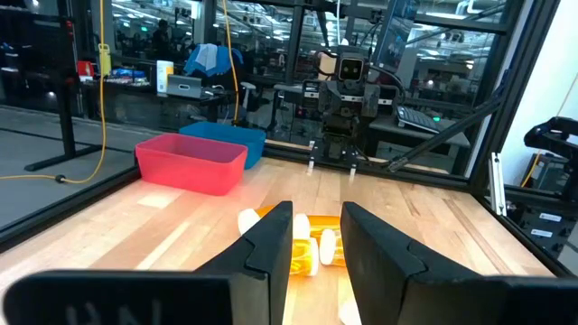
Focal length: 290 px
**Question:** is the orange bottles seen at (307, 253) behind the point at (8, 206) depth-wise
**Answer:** Nope

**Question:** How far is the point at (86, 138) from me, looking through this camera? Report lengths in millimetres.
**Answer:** 2999

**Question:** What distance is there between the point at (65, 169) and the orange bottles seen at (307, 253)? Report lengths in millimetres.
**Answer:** 2710

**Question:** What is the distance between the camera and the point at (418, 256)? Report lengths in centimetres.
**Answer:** 6.4

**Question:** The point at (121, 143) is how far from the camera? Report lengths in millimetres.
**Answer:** 3106

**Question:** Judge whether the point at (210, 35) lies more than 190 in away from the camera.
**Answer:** Nope

